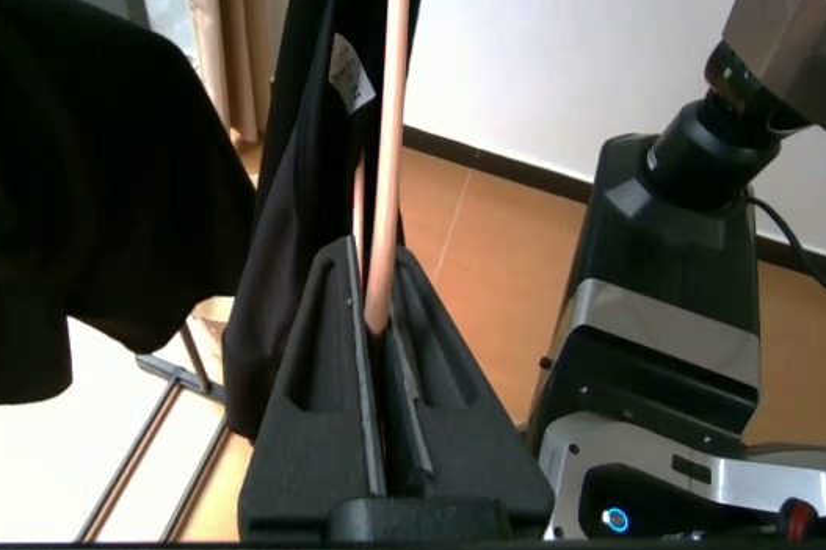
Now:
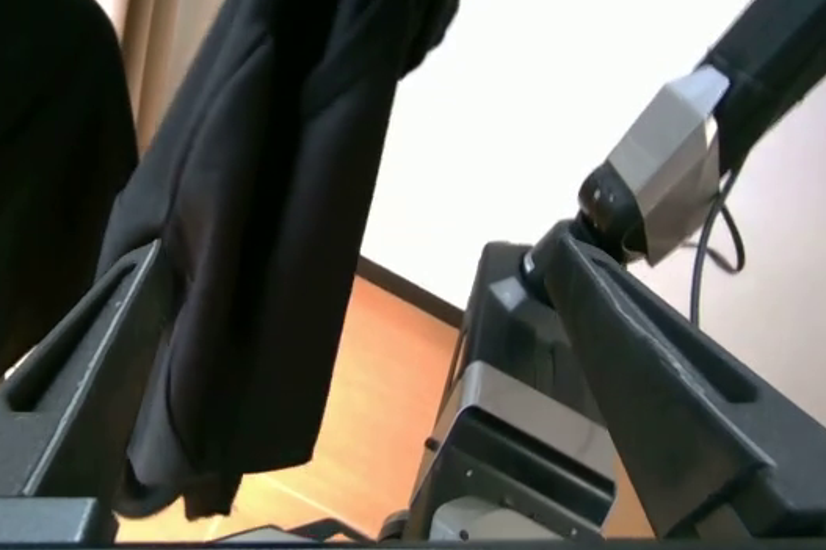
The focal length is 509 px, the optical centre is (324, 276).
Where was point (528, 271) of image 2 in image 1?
[652, 169]
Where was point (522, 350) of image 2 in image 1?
[645, 261]
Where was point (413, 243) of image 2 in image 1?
[553, 132]
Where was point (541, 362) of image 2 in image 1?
[668, 271]
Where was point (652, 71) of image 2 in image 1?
out of view
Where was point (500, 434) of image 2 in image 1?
[618, 350]
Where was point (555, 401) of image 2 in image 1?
[684, 311]
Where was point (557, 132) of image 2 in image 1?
out of view
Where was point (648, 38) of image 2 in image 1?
out of view
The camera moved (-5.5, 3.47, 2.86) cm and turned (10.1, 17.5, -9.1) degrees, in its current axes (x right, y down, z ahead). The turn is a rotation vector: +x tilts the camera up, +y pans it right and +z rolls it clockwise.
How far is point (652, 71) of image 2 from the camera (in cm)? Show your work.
Match in image 1: out of view, so can't triangulate
Depth by eye ≈ 112.5 cm
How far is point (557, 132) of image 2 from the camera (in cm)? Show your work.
Match in image 1: out of view, so can't triangulate
Depth by eye ≈ 126.1 cm
